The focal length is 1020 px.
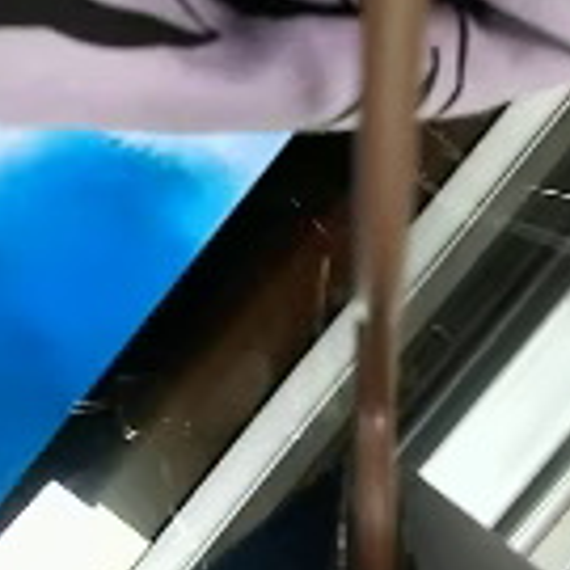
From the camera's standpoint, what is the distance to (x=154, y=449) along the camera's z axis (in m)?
0.268

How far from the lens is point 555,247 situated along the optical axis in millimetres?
260

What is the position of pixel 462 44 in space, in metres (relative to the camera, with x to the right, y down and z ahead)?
(0.041, -0.056, 0.236)

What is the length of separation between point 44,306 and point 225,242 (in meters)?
0.048

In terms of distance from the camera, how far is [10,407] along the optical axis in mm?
261

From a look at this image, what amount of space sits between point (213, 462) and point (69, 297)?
58mm

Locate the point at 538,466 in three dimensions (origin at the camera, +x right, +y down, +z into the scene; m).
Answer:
(0.069, 0.049, 0.273)

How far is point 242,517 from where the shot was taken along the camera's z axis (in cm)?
27.3

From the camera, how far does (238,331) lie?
10.42 inches

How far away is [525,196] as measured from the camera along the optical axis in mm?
258

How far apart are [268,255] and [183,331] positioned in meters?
0.029

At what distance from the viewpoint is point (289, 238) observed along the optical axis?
0.853ft

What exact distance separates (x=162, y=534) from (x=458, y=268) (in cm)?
10.6

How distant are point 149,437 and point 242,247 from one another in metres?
0.056

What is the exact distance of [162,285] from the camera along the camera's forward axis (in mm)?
259

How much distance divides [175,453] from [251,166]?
0.257 ft

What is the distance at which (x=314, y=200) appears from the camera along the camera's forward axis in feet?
0.846

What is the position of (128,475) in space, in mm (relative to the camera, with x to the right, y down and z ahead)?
(-41, 50, 269)
